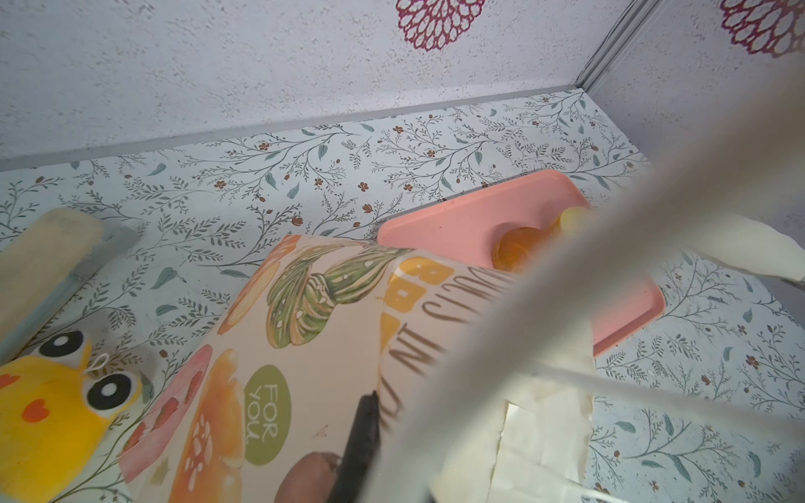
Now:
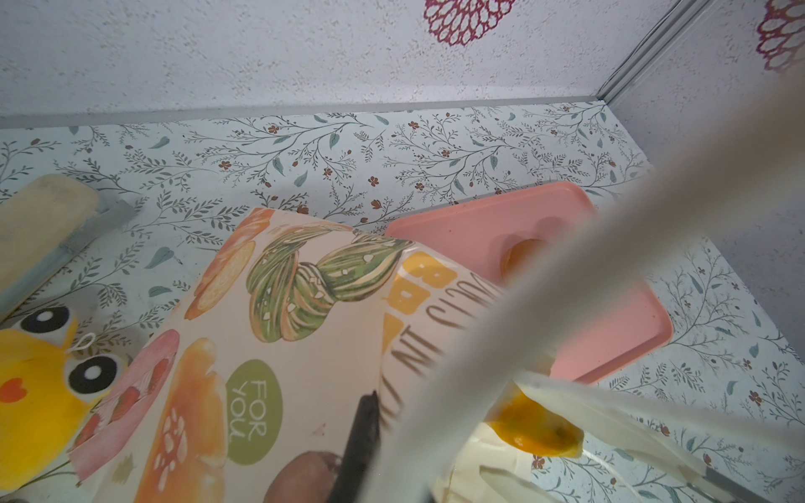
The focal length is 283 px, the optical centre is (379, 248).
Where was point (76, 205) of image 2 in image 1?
[83, 235]
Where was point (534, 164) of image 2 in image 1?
[518, 155]
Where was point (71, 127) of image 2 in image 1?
[73, 162]
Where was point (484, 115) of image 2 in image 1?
[465, 114]
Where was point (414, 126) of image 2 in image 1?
[399, 130]
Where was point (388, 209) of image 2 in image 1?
[379, 212]
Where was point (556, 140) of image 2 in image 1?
[538, 130]
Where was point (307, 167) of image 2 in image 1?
[299, 179]
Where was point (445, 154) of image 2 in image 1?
[431, 154]
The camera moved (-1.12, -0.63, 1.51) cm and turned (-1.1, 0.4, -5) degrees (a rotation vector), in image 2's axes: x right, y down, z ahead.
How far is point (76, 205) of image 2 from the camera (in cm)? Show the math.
In image 1: (83, 235)
Lens distortion: small
Without the rotation = (83, 235) rotated by (1.1, -0.4, 5) degrees = (81, 203)
Disparity in x = 81 - 76 = 5 px, too small to triangulate
Depth: about 30.1 cm
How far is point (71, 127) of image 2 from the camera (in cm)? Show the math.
In image 1: (73, 162)
Lens distortion: small
Without the rotation = (73, 162) rotated by (1.1, -0.4, 5) degrees = (76, 128)
Disparity in x = 76 - 71 = 5 px, too small to triangulate
Depth: about 38.3 cm
